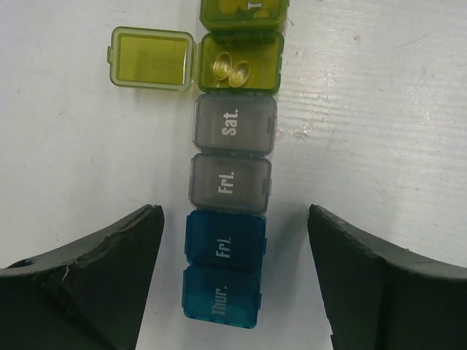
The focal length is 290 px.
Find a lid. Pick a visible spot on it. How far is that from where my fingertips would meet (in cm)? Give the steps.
Where the fingertips would meet: at (233, 212), depth: about 14.9 cm
Lid: at (153, 58), depth: about 13.9 cm
Ahead = object depth - fingertip depth = 13.9 - 14.9 = -1.0 cm
Right of the fingertips: about -3.9 cm
Down from the fingertips: about -7.6 cm
Straight-line distance = sqrt(ahead^2 + right^2 + down^2) = sqrt((-1.0)^2 + (-3.9)^2 + (-7.6)^2) = 8.6 cm
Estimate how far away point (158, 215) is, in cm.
14.2
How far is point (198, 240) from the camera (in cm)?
14.3
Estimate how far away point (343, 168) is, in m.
0.148
